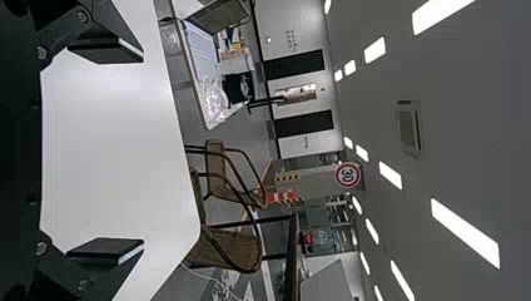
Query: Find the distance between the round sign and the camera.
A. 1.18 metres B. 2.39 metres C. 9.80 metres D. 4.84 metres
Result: D
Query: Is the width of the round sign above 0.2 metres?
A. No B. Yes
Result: B
